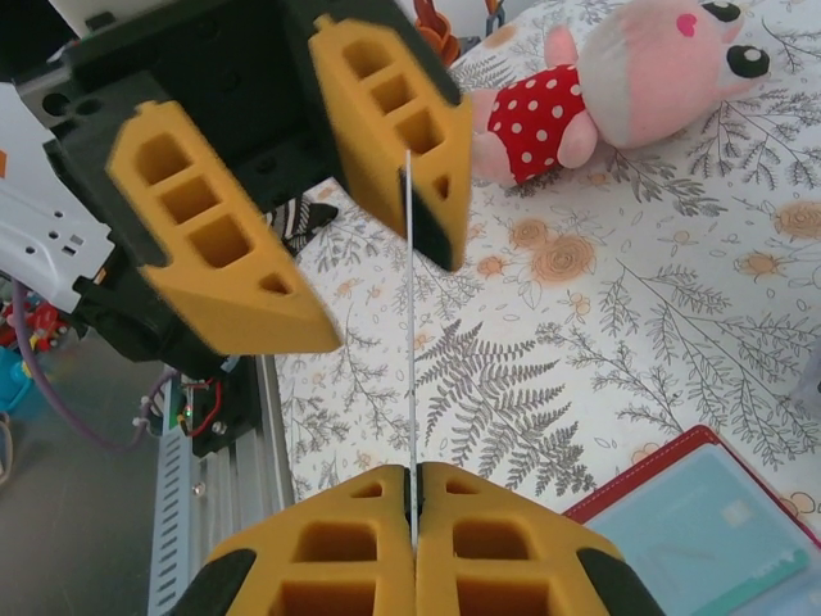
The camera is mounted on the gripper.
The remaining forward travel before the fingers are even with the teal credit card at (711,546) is 0.084 metres.
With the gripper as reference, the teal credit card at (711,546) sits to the right.
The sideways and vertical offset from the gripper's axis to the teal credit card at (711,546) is 0.133 metres right and 0.122 metres down.
